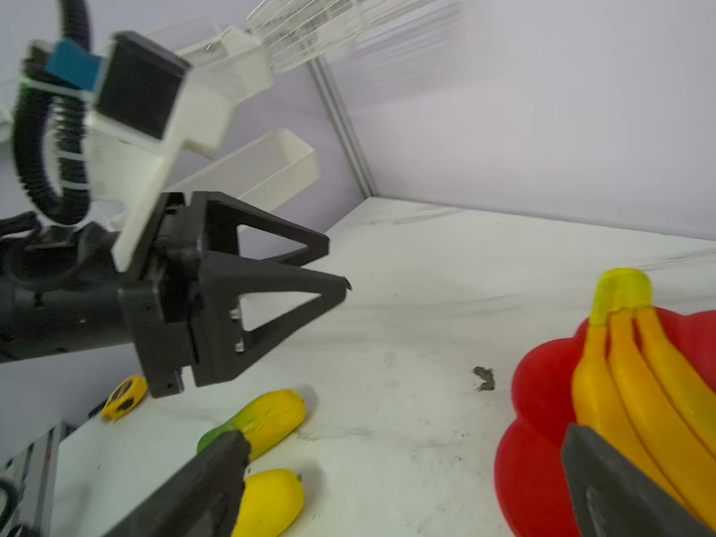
Is the spot at (459, 8) nearer the camera than the spot at (692, 87) is? Yes or no?
Answer: No
From where this photo was taken, how far away is the spot at (194, 336) in cm?
Answer: 17.4 centimetres
What distance is there between the spot at (580, 11) and the spot at (684, 146) in cm?
Answer: 18.3 centimetres
For this photo, is the spot at (580, 11) or the spot at (435, 225) closer to the camera?
Answer: The spot at (580, 11)
Is the spot at (684, 146) nearer than 10 centimetres to the camera or not? Yes or no?
Answer: No
What's the spatial distance between the spot at (194, 336) and the spot at (194, 420) in cm?
Answer: 39.9 centimetres
how far away is the spot at (194, 420) from the camera in this shot
Use cm.
Answer: 50.8 centimetres
